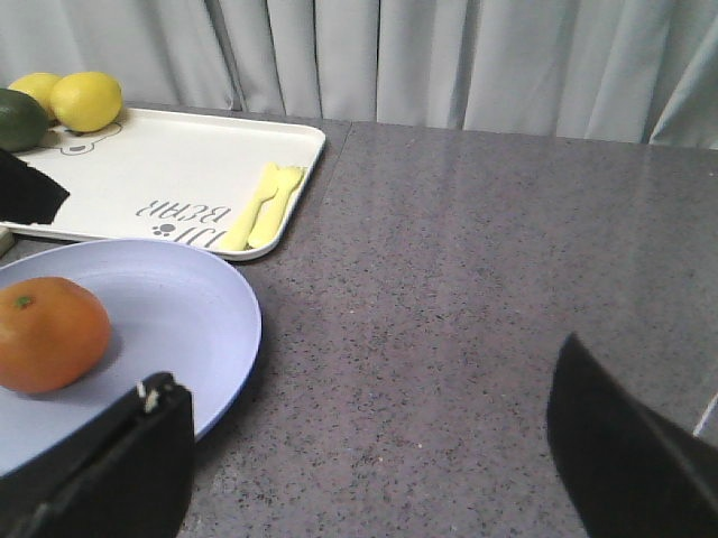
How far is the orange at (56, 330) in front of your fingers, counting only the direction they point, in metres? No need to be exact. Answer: Approx. 0.20 metres
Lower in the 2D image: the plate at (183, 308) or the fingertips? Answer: The fingertips
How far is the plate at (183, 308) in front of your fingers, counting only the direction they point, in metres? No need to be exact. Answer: Approx. 0.28 metres
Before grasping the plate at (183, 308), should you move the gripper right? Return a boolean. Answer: False
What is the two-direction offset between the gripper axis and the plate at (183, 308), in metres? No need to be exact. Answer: 0.13 metres to the left / 0.11 metres down
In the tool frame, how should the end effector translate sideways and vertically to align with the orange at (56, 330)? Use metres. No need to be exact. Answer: 0.18 metres to the left / 0.09 metres down
